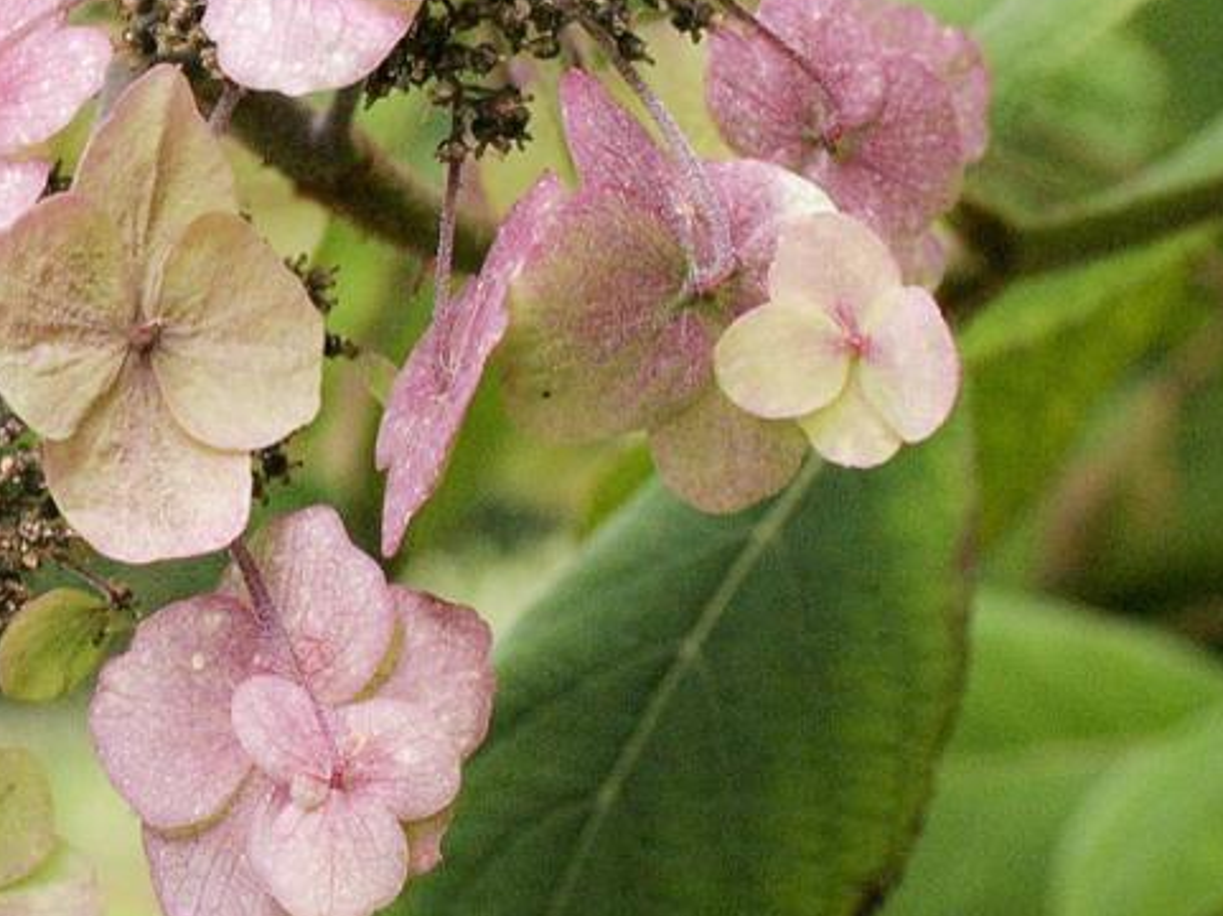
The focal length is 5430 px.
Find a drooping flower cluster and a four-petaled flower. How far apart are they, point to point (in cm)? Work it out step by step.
Drooping flower cluster: at (136, 326), depth ≈ 49.4 cm
Four-petaled flower: at (148, 334), depth ≈ 49.4 cm
Offset in the image plane ≈ 0.1 cm
Depth offset = 49.4 - 49.4 = 0.0 cm
Distance = √(offset in the image plane² + depth offset²) = √(0.1² + 0.0²) = 0.1 cm
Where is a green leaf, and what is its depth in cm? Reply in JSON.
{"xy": [664, 856], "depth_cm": 62.3}
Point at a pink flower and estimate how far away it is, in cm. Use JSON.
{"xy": [293, 739], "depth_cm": 50.0}
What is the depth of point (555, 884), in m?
0.620
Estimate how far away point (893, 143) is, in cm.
54.2
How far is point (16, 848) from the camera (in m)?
0.537
